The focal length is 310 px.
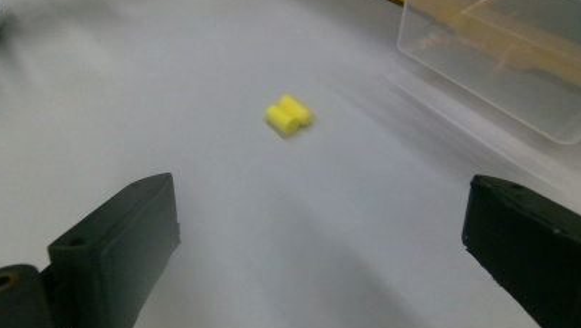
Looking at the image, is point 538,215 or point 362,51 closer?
point 538,215

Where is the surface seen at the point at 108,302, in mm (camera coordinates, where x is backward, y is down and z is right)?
(-60, 27, -35)

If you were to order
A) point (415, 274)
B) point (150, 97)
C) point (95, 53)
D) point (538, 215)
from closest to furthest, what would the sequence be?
1. point (538, 215)
2. point (415, 274)
3. point (150, 97)
4. point (95, 53)

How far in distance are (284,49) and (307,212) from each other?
0.152 meters

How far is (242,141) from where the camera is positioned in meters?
0.204

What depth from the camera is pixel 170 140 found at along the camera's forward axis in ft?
0.685

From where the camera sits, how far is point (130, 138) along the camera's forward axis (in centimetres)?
21.2

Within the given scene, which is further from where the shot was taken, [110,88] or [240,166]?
[110,88]

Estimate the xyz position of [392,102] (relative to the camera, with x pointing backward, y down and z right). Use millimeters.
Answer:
(-213, -42, 70)

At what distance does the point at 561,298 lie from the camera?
64mm

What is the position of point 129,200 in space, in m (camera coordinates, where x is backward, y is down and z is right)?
(-0.074, 0.009, -0.039)

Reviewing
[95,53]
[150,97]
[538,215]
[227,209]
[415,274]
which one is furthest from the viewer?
[95,53]

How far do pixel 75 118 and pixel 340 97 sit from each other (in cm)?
19.4

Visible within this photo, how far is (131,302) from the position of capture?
6.8cm

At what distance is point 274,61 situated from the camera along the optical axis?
0.826ft

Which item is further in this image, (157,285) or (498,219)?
(157,285)

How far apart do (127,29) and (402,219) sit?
30.2 centimetres

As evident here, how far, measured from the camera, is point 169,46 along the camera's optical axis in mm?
278

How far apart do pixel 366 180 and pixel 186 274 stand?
0.108 metres

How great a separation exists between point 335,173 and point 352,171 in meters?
0.010

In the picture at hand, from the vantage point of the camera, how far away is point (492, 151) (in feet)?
0.600

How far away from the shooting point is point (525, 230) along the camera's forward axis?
0.071 meters

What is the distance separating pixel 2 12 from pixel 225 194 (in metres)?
0.365
